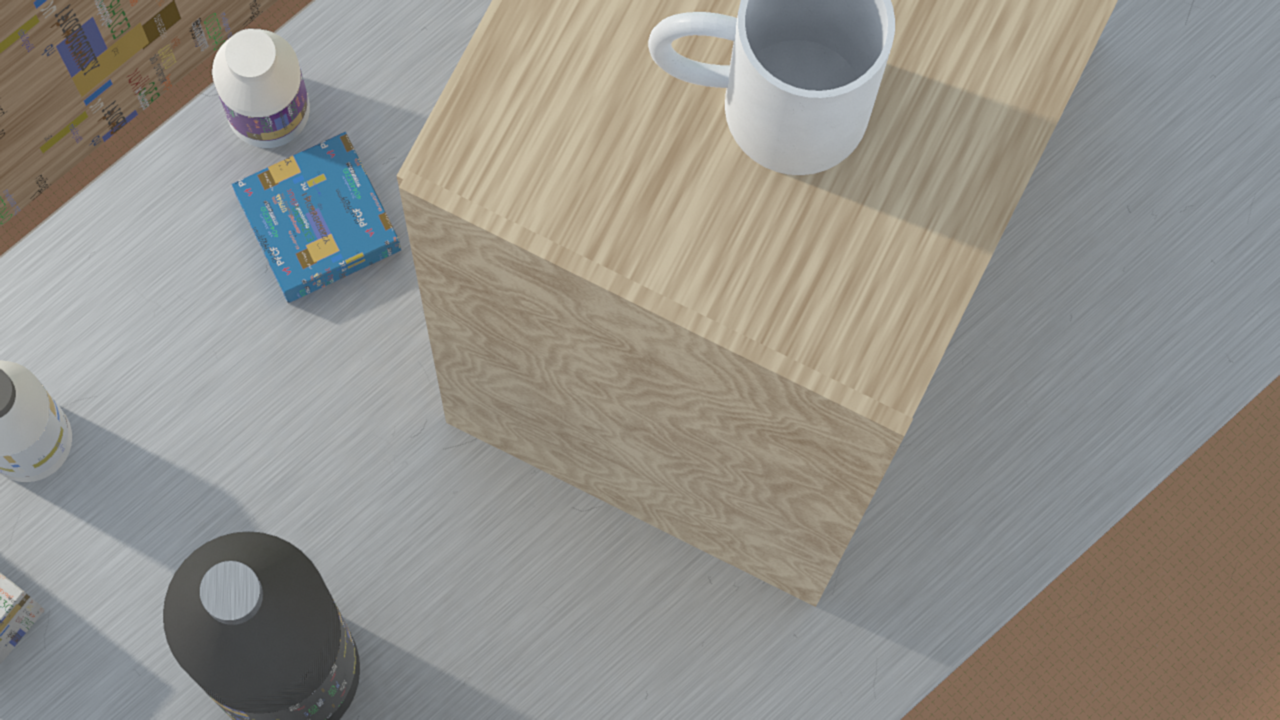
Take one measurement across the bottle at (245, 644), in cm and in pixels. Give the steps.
True size ≈ 8.4 cm
Endpoints: (189, 674), (333, 599)
Size in pixels = √((333 - 189)² + (674 - 599)²) = 162 px
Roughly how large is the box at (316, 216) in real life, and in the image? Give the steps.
True size ≈ 8.2 cm
Endpoints: (289, 157), (345, 276)
Size in pixels = √((345 - 289)² + (276 - 157)²) = 132 px
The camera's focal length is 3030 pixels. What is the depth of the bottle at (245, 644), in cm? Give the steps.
Distance = focal length × true size / size in pixels = 3030 × 8.4 / 162 = 157.1 cm
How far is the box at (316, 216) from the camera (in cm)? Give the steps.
Distance = focal length × true size / size in pixels = 3030 × 8.2 / 132 = 188.2 cm
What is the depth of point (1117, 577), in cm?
279.7
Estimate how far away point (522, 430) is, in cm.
176.6
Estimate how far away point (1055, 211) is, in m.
1.902
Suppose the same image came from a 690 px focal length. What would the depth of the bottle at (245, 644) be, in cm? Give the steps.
Distance = focal length × true size / size in pixels = 690 × 8.4 / 162 = 35.8 cm
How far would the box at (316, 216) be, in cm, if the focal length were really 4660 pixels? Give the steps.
Distance = focal length × true size / size in pixels = 4660 × 8.2 / 132 = 289.5 cm
